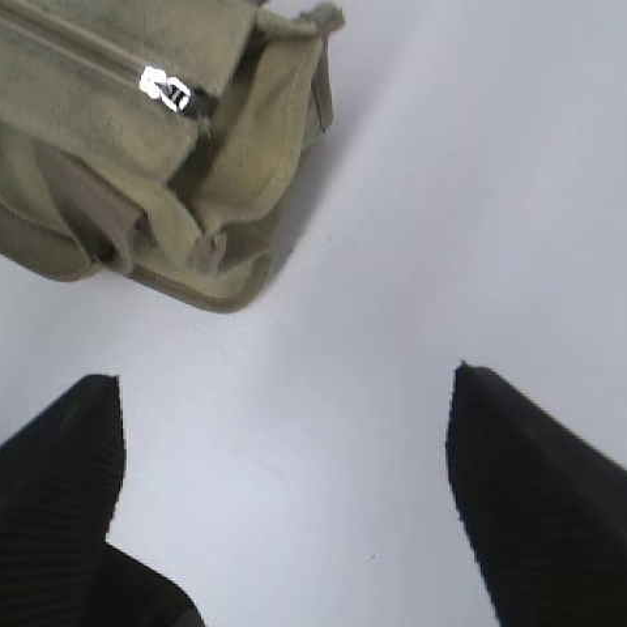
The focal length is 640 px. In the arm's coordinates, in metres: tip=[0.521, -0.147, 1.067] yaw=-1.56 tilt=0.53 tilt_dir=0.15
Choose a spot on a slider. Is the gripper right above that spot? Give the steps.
Slider: pixel (165, 89)
Spot straight below the gripper: (316, 373)
Error right in the picture ≈ -0.049 m
Error up in the picture ≈ 0.109 m
Picture right, in the arm's axes = (cos(yaw), sin(yaw)) = (cos(-1.56), sin(-1.56)) = (0.011, -1.000)
Picture up, in the arm's axes = (-sin(yaw), cos(yaw)) = (1.000, 0.011)
Move = error right × picture right + error up × picture up = -0.049 × (0.011, -1.000) + 0.109 × (1.000, 0.011) = (0.108, 0.050) m
New position = tip + move = (0.521, -0.147) + (0.108, 0.050) = (0.629, -0.097) m
Distance to move = √(0.108² + 0.050²) = 0.119 m
Lined up (within 0.02 m)? 0.119 ≥ 0.02, so no
